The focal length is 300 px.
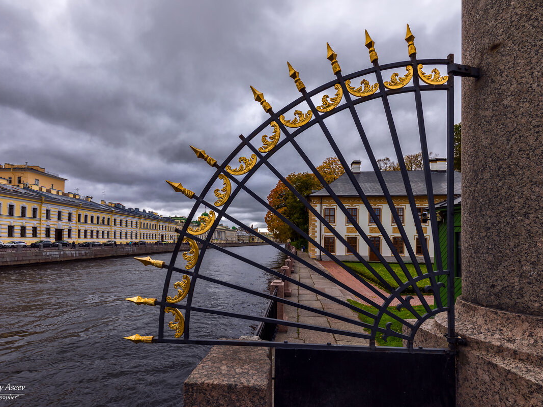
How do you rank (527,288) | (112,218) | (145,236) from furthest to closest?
1. (145,236)
2. (112,218)
3. (527,288)

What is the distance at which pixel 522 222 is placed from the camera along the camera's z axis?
1583mm

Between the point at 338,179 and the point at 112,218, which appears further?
the point at 112,218

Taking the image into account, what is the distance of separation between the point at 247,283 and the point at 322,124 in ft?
47.6

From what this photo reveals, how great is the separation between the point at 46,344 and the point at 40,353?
587mm

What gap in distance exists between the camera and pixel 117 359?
238 inches

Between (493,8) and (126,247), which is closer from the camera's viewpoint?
(493,8)

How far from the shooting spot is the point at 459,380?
1689mm

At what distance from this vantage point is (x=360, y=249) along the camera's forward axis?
24.2 m

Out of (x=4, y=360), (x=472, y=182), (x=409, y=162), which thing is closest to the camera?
(x=472, y=182)

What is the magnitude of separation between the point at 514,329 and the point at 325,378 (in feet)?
3.42

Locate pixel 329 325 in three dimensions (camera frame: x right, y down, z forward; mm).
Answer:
(1112, 2335, 5713)

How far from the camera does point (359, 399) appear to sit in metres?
1.73

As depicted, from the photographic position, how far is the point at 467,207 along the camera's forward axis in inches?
75.0

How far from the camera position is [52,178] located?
49.7 metres

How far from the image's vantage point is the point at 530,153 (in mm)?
1578

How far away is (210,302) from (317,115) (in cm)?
1011

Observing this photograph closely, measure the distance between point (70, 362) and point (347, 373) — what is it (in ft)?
20.7

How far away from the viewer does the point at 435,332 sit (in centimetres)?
189

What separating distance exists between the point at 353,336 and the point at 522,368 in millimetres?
812

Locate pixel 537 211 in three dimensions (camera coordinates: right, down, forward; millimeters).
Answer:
(1381, 43, 1543)

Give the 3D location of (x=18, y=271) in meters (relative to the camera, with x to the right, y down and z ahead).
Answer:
(-15.86, 4.29, 18.80)

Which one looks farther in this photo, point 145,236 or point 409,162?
point 145,236
